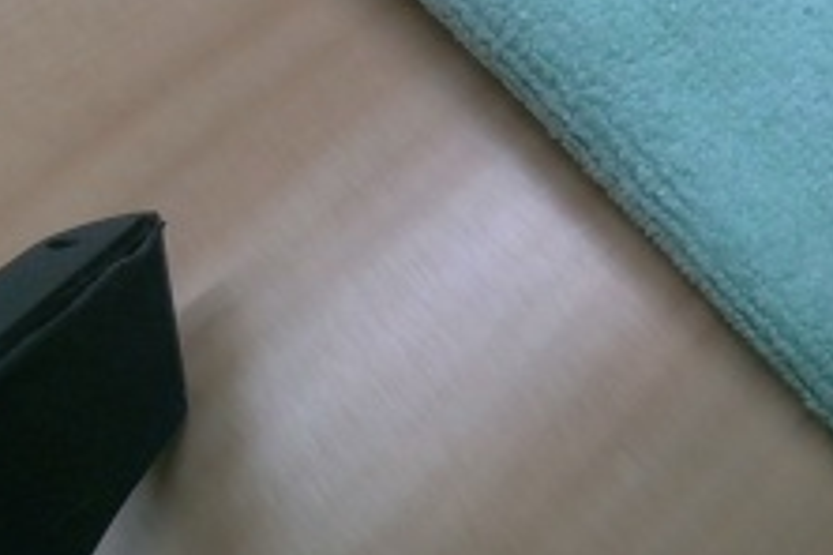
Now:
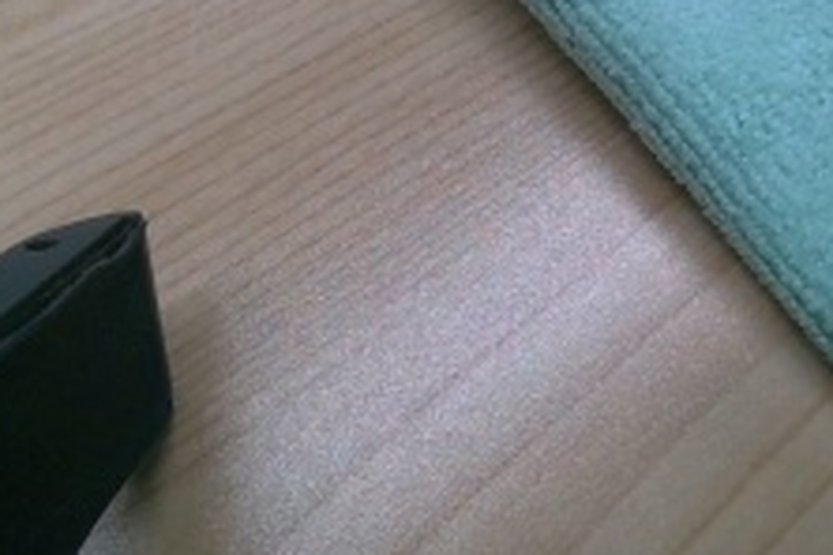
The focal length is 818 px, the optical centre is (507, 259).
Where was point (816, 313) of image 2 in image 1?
[476, 35]
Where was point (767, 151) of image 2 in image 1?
out of view
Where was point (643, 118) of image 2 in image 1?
out of view
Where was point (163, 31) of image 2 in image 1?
out of view
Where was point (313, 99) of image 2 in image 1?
out of view
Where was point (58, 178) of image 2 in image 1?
out of view
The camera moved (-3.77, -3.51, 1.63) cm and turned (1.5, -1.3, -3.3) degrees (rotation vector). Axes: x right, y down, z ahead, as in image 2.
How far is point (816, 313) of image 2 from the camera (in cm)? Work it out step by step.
Same point in image 1: (476, 35)
Lens distortion: small
Without the rotation = (476, 35) rotated by (-1.5, 1.3, 3.3) degrees = (507, 57)
Parallax in x = 507 - 816 = -309 px
Pixels from centre = 507 - 507 = 0 px
Depth = (focal length · move right - pixels from centre · move ahead) / parallax = (818 · (-3.77) - 0 · 1.63) / (-309) = (-3083.86 - 0) / (-309) = -3083.86 / (-309) = 10.0 cm
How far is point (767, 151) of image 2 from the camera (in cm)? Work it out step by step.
Same point in image 1: out of view, so can't triangulate
Depth by eye ≈ 9.5 cm
